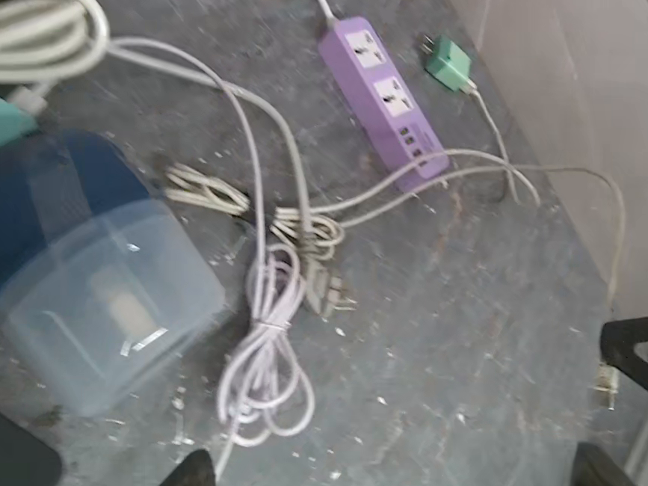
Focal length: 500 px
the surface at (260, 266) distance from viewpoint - 340 mm
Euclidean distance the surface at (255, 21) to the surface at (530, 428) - 416 mm
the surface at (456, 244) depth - 472 mm
